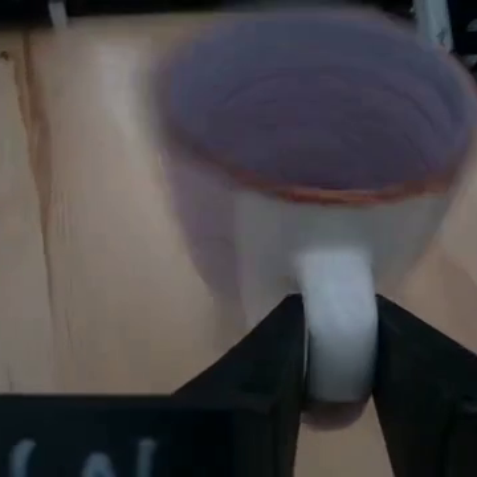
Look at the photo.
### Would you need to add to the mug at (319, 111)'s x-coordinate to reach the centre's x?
no

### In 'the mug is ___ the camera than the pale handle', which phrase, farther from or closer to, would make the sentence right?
farther from

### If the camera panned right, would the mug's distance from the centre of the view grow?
no

